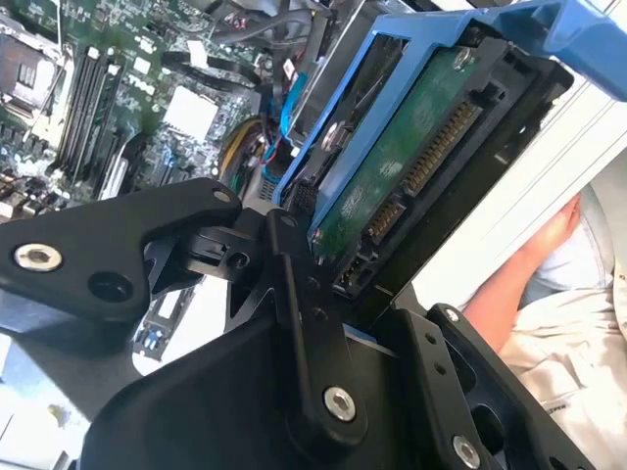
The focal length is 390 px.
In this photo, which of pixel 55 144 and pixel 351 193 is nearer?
pixel 351 193

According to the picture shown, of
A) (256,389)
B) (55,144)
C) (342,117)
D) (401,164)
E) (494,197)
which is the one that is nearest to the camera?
(256,389)

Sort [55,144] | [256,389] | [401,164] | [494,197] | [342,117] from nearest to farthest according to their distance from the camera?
1. [256,389]
2. [401,164]
3. [342,117]
4. [55,144]
5. [494,197]

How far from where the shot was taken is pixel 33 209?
445 mm

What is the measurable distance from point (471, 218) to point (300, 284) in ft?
1.52

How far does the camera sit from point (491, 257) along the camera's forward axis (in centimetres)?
53.5

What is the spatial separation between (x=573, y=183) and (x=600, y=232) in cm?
33.1

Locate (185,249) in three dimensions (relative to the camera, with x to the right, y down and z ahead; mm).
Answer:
(-33, 4, 101)

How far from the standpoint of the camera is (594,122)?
43.7 cm

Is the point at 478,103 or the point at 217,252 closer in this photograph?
the point at 478,103

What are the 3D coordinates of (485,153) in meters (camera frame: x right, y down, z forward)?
(0.039, -0.018, 0.087)

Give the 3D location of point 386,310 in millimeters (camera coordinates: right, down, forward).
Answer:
(21, 22, 110)

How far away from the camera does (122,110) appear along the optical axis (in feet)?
1.32

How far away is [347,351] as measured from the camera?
76 millimetres

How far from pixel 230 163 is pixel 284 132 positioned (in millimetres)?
62

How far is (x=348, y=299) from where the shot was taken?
110 mm

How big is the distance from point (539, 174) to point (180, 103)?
424 millimetres

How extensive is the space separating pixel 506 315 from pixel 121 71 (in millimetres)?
708

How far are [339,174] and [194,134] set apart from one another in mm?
326

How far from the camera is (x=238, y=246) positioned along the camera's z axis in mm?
107

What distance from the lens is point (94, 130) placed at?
1.286 ft

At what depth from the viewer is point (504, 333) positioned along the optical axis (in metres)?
0.72
